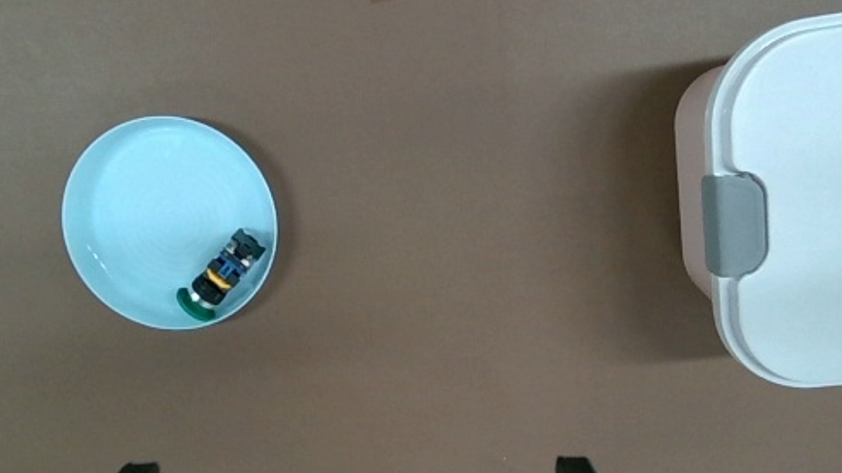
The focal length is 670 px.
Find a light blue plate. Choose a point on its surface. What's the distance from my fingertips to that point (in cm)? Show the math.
Where the fingertips would meet: pixel (363, 471), depth ≈ 16.4 cm
Light blue plate: pixel (162, 191), depth ≈ 57.1 cm
Ahead = object depth − fingertip depth = 57.1 − 16.4 = 40.7 cm
Right of the fingertips ≈ -19.9 cm
Down from the fingertips ≈ -8.7 cm
Distance = √(ahead² + right² + down²) = √(40.7² + (-19.9)² + (-8.7)²) = 46.1 cm
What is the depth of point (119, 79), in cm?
55.7
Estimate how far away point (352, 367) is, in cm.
59.6
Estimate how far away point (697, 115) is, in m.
0.442
